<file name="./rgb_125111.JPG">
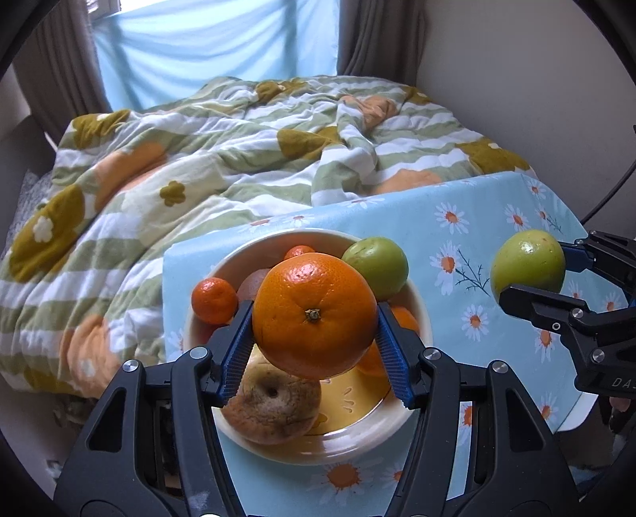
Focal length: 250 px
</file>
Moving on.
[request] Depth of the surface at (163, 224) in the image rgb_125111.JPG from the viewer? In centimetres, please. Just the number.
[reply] 49.2
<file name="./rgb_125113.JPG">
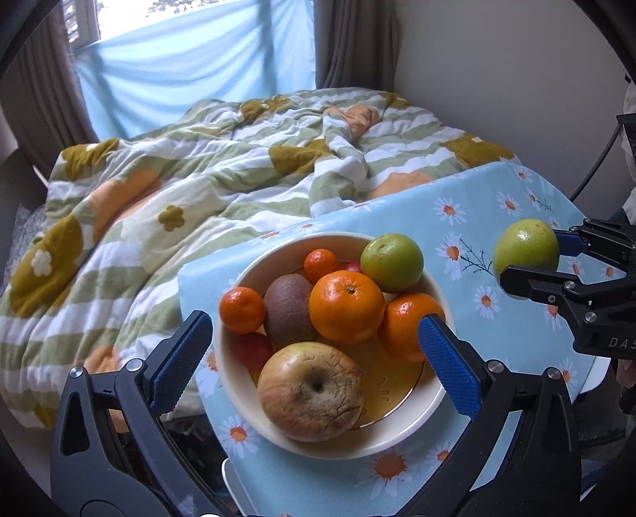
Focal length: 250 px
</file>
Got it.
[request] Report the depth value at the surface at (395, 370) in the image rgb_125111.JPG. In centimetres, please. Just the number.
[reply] 7.9
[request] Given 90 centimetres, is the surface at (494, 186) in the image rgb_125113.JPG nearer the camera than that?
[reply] yes
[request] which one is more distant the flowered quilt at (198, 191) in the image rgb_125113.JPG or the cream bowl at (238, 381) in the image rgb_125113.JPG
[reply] flowered quilt
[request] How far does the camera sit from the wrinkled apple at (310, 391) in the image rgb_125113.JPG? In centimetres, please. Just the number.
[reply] 13.0
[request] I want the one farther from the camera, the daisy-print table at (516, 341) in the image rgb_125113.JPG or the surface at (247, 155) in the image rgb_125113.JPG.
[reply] surface at (247, 155) in the image rgb_125113.JPG
